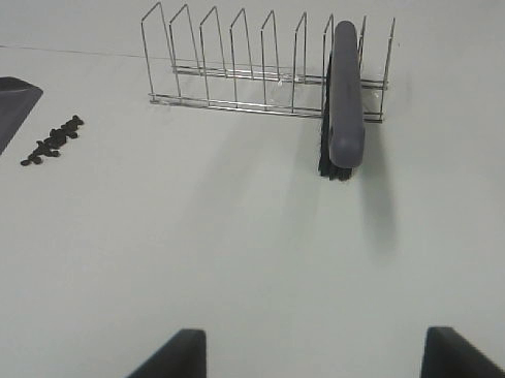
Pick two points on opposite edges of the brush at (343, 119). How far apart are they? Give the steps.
Real size ≈ 17.7 cm
Edge pixels: (339, 179), (351, 24)
Size in the image = √((351 − 339)² + (179 − 24)²) = 155 px
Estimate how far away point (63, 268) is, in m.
0.46
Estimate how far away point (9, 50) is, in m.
0.74
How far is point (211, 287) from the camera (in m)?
0.45
